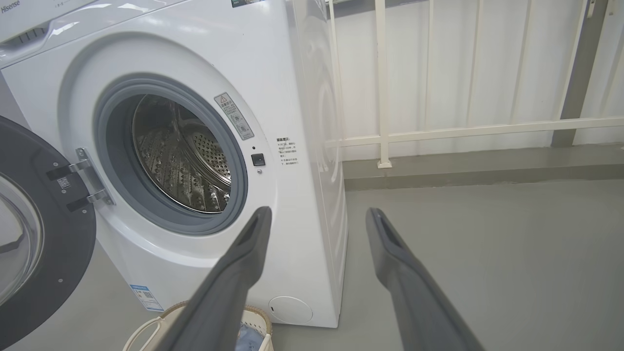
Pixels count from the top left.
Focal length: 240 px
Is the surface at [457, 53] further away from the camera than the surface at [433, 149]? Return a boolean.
False
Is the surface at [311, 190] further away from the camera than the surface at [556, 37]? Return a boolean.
False
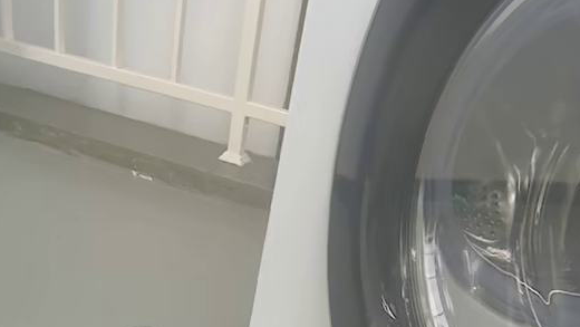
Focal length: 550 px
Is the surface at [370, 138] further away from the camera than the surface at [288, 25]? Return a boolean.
False
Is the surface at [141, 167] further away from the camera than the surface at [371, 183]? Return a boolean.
True
